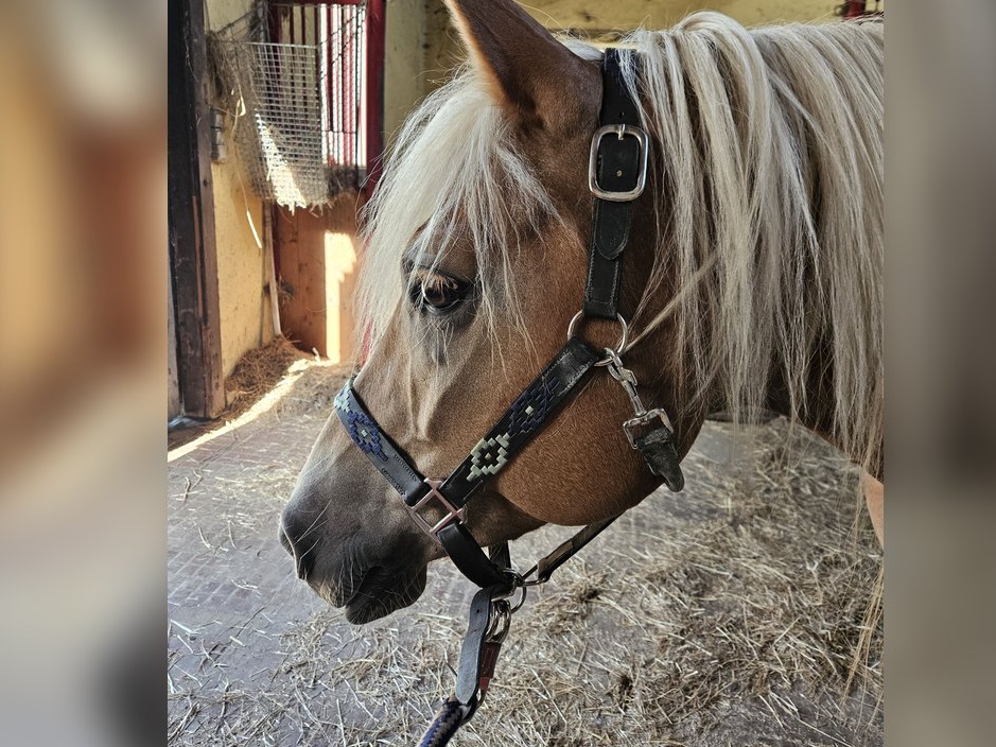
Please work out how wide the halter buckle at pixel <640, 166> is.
I'd put it at 5.7 centimeters.
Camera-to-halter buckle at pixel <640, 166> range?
The camera is 73.9 centimeters from the halter buckle at pixel <640, 166>.
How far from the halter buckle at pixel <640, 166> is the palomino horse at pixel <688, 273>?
approx 11.4 centimeters
